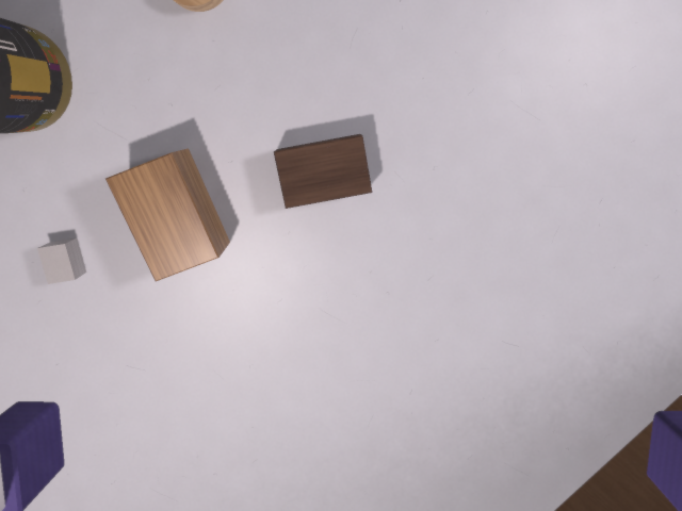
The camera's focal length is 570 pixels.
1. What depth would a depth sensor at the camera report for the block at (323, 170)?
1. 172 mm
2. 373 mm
2
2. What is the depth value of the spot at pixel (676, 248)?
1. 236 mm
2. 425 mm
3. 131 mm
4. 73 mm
2
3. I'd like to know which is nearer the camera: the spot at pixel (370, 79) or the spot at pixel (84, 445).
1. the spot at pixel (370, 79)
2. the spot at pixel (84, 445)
1
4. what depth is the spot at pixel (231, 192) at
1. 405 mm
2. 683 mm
1
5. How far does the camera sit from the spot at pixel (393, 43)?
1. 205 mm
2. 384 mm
2
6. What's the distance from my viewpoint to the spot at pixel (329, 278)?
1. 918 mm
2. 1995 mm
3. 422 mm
3
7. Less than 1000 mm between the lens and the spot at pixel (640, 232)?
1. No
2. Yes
2
